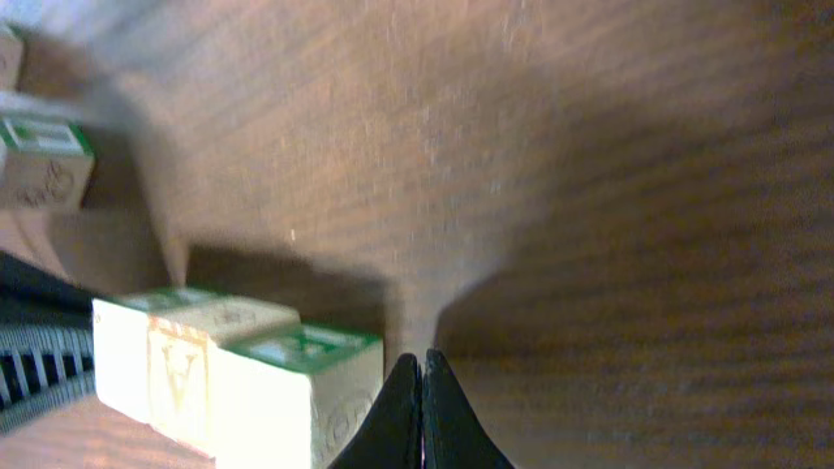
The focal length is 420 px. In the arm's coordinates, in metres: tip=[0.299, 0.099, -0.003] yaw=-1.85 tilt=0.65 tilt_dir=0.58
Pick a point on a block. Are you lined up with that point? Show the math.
Block: pixel (47, 160)
Spot straight below the gripper: (432, 374)
Gap right in the image ≈ -0.169 m
Gap up in the image ≈ 0.061 m
Image right, in the arm's axes = (cos(yaw), sin(yaw)) = (cos(-1.85), sin(-1.85)) = (-0.276, -0.961)
Image up, in the arm's axes = (-sin(yaw), cos(yaw)) = (0.961, -0.276)
Move = gap right × image right + gap up × image up = -0.169 × (-0.276, -0.961) + 0.061 × (0.961, -0.276) = (0.105, 0.146) m
Target = tip + move = (0.299, 0.099) + (0.105, 0.146) = (0.404, 0.245) m
Distance to move = √(0.105² + 0.146²) = 0.180 m
Lined up (within 0.02 m)? 0.180 ≥ 0.02, so no
